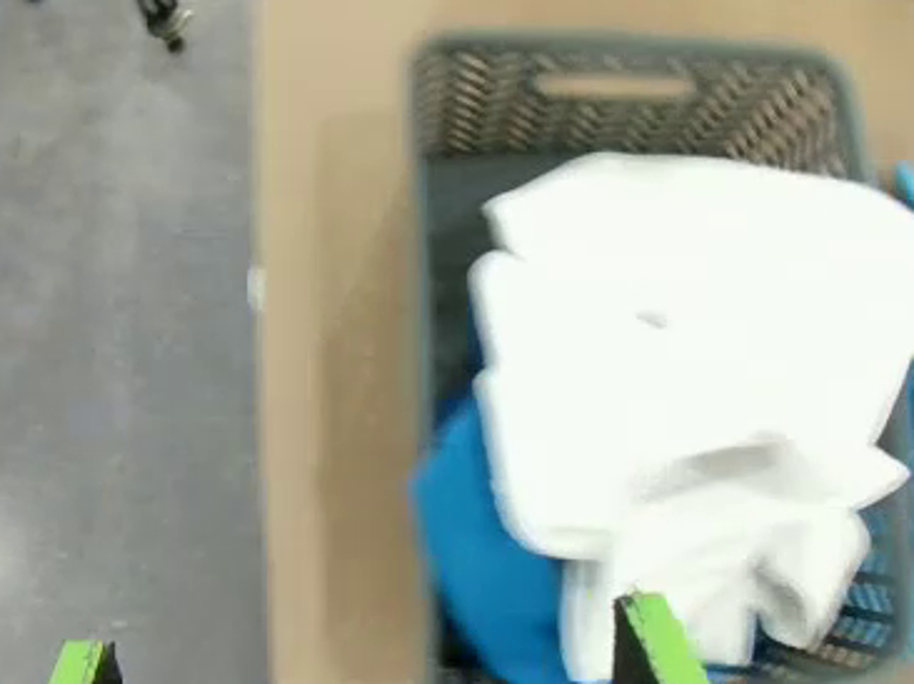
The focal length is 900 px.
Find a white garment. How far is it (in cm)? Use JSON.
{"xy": [705, 328], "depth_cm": 33.9}
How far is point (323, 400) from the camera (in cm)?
47.8
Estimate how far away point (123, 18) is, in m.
1.46
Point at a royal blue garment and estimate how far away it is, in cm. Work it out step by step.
Position in the image: (495, 585)
Endpoints: (445, 607), (542, 556)
Span in pixels = sqrt((542 - 445)^2 + (607 - 556)^2) = 110 px
Physical span ≈ 4.3 cm
Depth = focal length * physical span / span in pixels = 900 * 4.3 / 110 = 35.2 cm
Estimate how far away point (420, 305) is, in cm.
36.2
